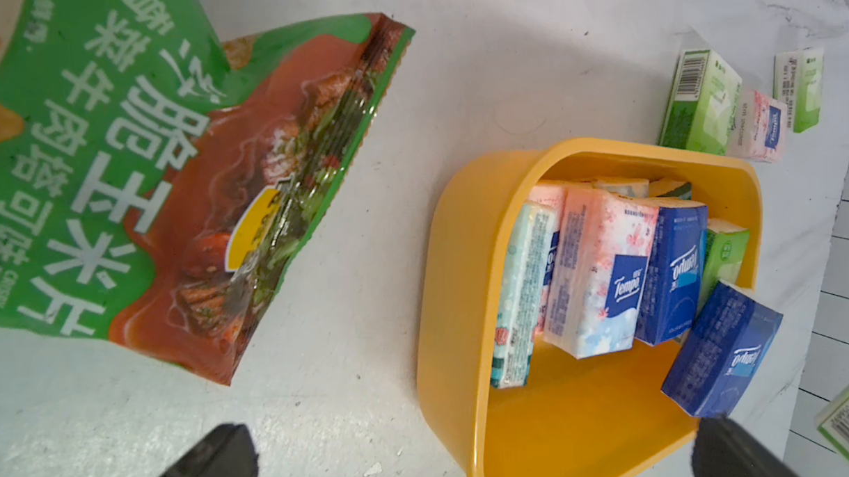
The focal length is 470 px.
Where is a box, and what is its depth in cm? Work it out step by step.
Position in the image: (727, 344)
Opposite edges: (689, 414), (752, 297)
Span in pixels = sqrt((752 - 689)^2 + (414 - 297)^2) = 133 px
True span: about 7.3 cm
Distance = focal length * true span / span in pixels = 470 * 7.3 / 133 = 25.8 cm
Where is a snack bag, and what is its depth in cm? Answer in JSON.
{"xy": [50, 167], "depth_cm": 10.3}
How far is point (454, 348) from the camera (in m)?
0.19
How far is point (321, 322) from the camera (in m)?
0.20
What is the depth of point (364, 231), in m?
0.21
